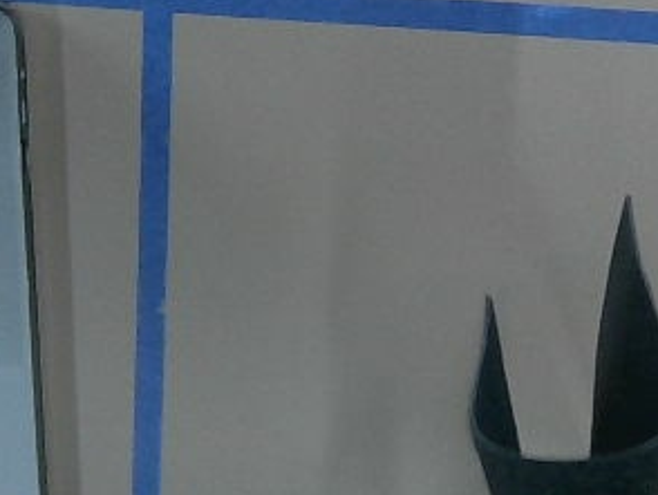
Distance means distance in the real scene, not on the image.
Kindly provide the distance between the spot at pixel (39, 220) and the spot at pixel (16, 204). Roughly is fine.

Straight line: 1 centimeter.

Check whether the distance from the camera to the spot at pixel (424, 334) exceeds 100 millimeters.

yes

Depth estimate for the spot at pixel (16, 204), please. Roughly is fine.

Approximately 36 centimeters.

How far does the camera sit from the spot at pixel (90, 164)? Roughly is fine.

I'd estimate 36 centimeters.

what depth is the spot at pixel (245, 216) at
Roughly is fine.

Depth: 35 centimeters.

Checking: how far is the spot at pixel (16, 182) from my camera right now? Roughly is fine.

About 36 centimeters from the camera.

